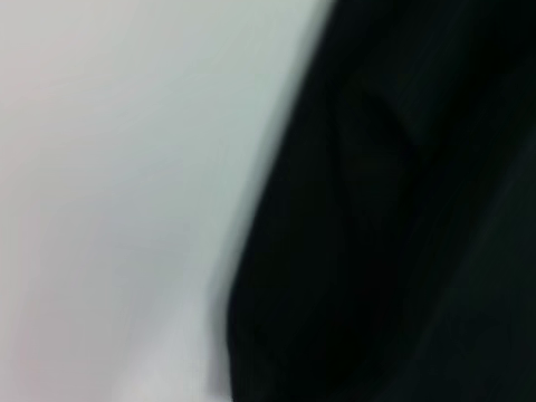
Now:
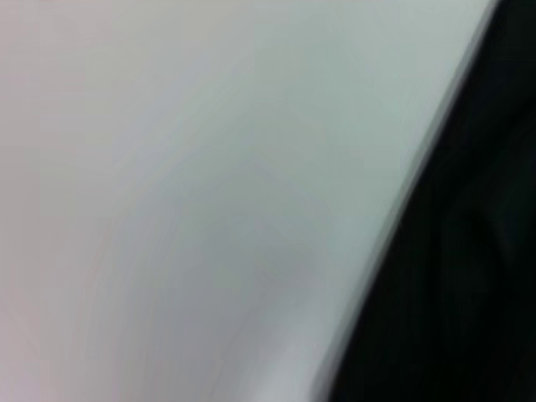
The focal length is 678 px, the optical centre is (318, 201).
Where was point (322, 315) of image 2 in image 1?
[212, 219]
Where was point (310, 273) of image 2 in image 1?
[191, 175]
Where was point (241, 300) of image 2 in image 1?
[105, 208]
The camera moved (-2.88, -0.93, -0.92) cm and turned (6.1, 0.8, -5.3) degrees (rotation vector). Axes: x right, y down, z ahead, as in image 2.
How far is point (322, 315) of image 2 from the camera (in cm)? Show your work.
Match in image 1: (212, 219)
Lens distortion: small
Without the rotation = (212, 219) rotated by (-6.1, -0.8, 5.3) degrees = (197, 281)
Disparity in x = 197 - 322 = -125 px
Pixels from centre = 197 - 318 = -121 px
Depth = (focal length * move right - pixels from centre * move ahead) / disparity = (678 * (-2.88) - (-121) * (-0.92)) / (-125) = (-1952.64 - 111.32) / (-125) = -2063.96 / (-125) = 16.5 cm
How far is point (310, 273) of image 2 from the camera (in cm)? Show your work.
Match in image 1: (191, 175)
Lens distortion: small
Without the rotation = (191, 175) rotated by (-6.1, -0.8, 5.3) degrees = (181, 235)
Disparity in x = 181 - 310 = -129 px
Pixels from centre = 181 - 318 = -137 px
Depth = (focal length * move right - pixels from centre * move ahead) / disparity = (678 * (-2.88) - (-137) * (-0.92)) / (-129) = (-1952.64 - 126.04) / (-129) = -2078.68 / (-129) = 16.1 cm
